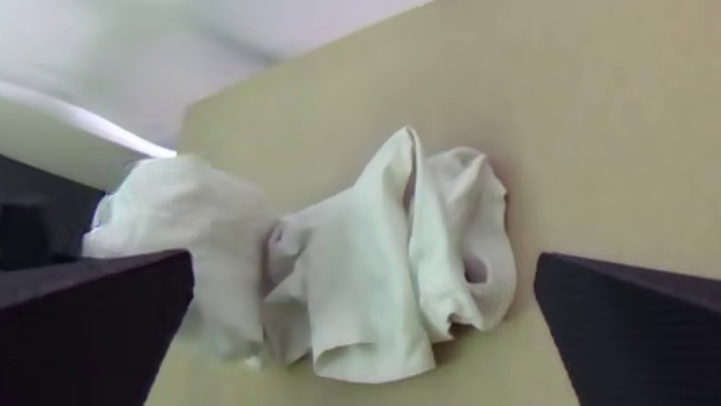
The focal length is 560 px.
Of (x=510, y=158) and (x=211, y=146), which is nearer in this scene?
(x=510, y=158)

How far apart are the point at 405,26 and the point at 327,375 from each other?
391 mm

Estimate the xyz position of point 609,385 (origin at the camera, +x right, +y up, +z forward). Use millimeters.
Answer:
(40, -31, 82)

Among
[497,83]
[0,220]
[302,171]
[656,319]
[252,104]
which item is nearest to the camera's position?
[656,319]

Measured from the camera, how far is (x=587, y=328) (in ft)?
0.295

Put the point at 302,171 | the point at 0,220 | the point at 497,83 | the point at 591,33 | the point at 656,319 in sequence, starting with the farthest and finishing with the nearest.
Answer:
the point at 302,171
the point at 497,83
the point at 591,33
the point at 0,220
the point at 656,319

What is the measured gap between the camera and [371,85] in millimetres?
631

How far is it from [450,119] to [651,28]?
21.4 cm

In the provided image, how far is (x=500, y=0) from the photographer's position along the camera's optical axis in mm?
524

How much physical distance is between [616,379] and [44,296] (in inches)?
3.32

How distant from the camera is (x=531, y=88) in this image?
47.6 cm

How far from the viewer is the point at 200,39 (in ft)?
2.812

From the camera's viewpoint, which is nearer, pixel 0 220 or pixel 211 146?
pixel 0 220

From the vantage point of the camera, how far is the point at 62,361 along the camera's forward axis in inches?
2.63

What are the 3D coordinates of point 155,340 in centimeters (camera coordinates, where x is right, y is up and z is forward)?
(-3.7, -2.5, 9.4)

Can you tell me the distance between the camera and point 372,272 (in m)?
0.484

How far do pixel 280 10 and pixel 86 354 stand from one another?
0.757 m

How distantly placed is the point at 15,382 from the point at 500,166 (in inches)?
18.07

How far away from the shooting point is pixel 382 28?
2.113 feet

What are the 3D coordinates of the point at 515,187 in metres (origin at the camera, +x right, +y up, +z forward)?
(0.132, 0.011, 0.466)

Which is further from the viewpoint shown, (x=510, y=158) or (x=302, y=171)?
(x=302, y=171)

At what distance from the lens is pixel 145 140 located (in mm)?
1308

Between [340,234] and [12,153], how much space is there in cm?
147.3
